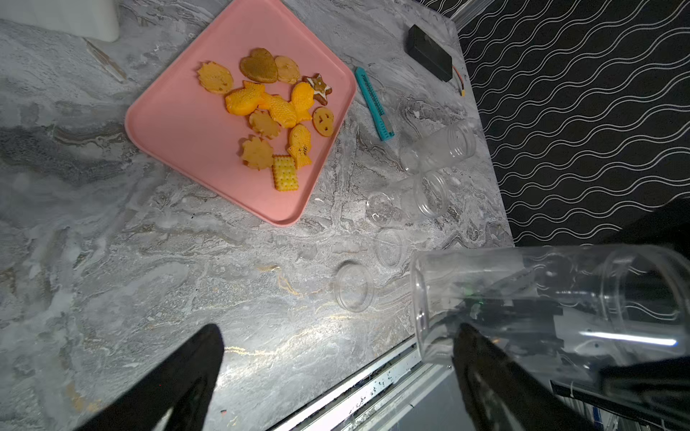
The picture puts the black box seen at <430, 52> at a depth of 59cm.
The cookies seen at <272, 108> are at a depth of 34cm.
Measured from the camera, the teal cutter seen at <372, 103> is 46cm away.
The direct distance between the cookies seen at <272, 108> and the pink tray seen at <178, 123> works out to 12cm.
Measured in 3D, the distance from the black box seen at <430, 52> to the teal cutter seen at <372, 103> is 26cm.
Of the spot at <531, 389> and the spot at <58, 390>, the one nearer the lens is the spot at <531, 389>.
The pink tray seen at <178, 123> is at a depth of 29cm.
